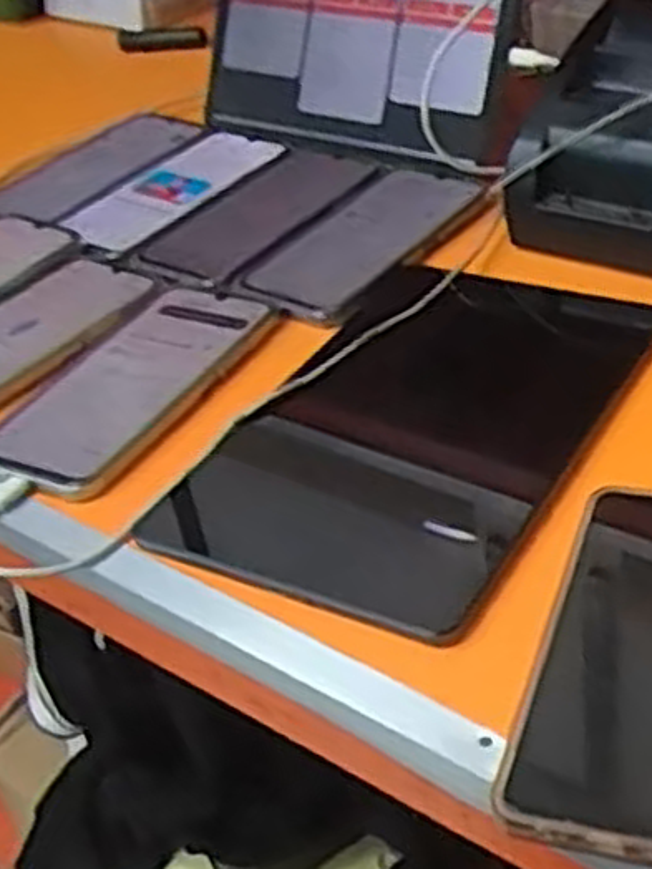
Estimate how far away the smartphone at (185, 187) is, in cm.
77.5
